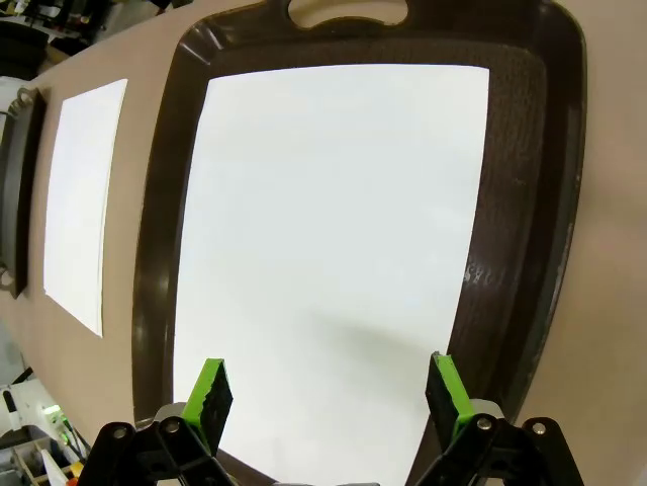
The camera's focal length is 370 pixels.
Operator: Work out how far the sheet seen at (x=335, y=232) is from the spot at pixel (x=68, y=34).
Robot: 3305 millimetres
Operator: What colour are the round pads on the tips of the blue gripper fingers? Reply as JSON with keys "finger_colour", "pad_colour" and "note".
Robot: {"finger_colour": "black", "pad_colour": "green", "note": "The fingers are black, not blue, and the green parts at the tips are strip-like rather than round."}
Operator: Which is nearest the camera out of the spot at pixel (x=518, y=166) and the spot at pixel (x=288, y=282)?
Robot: The spot at pixel (x=518, y=166)
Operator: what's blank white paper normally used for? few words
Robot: Writing, drawing or printing on
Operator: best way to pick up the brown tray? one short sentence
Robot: Grip it by the cut-out handle and keep it level so nothing slides off.
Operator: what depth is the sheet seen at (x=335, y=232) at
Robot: 212 millimetres
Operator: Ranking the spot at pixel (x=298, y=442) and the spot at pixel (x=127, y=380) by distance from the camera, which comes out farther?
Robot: The spot at pixel (x=127, y=380)
